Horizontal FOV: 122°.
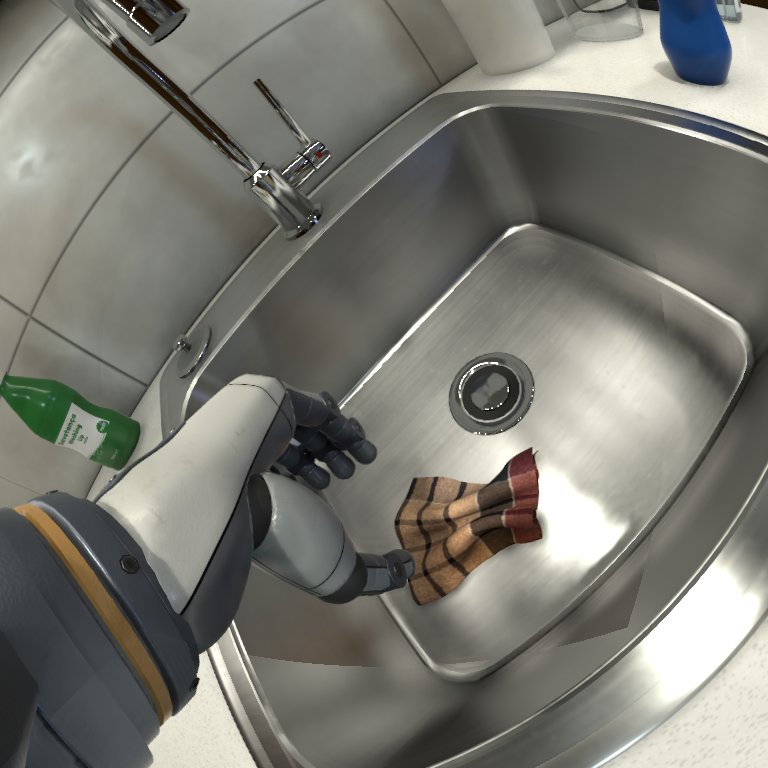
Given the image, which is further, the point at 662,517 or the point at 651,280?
the point at 651,280

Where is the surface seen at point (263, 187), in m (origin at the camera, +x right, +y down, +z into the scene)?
(-0.117, -0.190, 0.300)

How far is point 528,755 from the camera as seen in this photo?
0.075m

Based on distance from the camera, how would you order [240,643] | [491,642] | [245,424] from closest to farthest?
[245,424] → [240,643] → [491,642]

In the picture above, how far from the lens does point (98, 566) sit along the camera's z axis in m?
0.043

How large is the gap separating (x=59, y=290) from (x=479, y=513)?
51.8cm

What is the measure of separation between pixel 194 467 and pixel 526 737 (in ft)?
0.490

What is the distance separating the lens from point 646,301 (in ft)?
0.953

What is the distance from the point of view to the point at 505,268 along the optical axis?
408 mm

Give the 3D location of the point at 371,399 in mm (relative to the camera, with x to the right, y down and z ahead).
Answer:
(-15, 19, 430)

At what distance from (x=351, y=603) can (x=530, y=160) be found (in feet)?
1.582

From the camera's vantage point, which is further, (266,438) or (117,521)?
(266,438)

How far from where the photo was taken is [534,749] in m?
0.075

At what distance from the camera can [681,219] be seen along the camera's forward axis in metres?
0.215

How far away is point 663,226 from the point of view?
24.0cm

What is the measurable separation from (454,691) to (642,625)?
0.208 m

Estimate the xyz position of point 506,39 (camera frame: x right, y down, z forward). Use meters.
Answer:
(0.147, -0.412, 0.271)

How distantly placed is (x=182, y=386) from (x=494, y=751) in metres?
0.400

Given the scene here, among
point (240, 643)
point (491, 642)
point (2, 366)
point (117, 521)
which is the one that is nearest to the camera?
point (117, 521)

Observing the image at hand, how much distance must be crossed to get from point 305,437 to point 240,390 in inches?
3.19

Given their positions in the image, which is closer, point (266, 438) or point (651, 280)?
point (266, 438)

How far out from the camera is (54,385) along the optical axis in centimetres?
28.8

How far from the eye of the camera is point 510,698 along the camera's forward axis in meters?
0.125
